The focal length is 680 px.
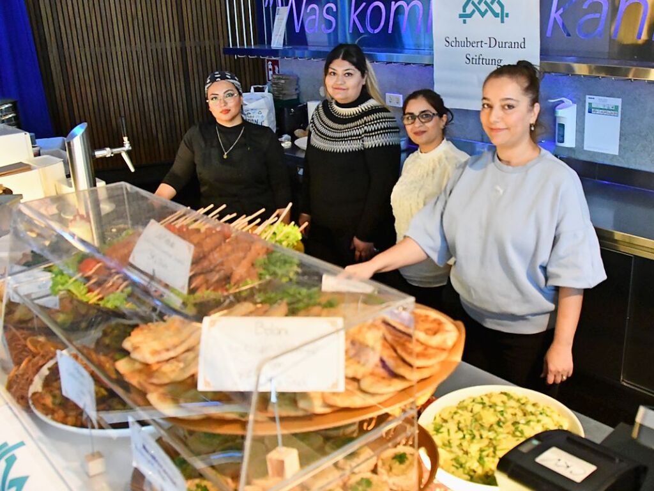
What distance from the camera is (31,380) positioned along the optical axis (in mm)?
1812

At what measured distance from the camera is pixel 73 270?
6.22ft

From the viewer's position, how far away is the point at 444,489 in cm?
144

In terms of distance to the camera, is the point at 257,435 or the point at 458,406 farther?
the point at 458,406

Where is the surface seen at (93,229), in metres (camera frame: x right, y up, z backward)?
(-0.71, 0.05, -2.06)

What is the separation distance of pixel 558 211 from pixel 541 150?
251 millimetres

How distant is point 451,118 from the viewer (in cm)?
349

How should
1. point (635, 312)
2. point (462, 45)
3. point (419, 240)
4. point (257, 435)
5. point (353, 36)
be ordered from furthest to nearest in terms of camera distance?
point (353, 36), point (462, 45), point (635, 312), point (419, 240), point (257, 435)

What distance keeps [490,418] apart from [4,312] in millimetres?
1446

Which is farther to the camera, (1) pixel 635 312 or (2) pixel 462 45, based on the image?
(2) pixel 462 45

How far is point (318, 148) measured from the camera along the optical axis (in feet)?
12.4

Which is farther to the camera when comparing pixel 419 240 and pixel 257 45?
pixel 257 45

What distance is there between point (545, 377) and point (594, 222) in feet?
3.15

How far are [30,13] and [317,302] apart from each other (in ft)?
19.2

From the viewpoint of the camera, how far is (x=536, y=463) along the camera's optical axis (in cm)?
109

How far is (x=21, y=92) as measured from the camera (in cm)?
611

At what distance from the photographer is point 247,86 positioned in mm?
7078

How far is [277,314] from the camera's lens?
1400mm

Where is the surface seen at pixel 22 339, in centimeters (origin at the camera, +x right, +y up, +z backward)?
(-88, -27, -196)

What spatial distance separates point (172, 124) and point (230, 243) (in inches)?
213

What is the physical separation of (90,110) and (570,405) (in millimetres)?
5123

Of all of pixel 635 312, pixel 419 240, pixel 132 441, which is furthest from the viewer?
pixel 635 312

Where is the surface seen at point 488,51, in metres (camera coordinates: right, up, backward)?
(0.93, 1.12, -3.93)
